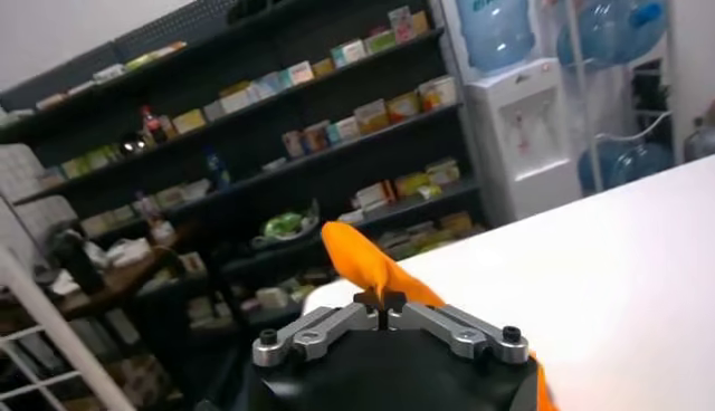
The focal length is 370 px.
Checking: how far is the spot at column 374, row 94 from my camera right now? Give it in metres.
Around 1.816 metres.
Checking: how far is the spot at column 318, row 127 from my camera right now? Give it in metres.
Around 1.814 metres.
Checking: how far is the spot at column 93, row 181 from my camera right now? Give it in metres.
Around 2.003 metres.
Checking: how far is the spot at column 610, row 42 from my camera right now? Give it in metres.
Around 1.363 metres.
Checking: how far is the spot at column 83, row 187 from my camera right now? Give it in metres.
Around 2.015 metres.
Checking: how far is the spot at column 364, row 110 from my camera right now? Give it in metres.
Around 1.736 metres.
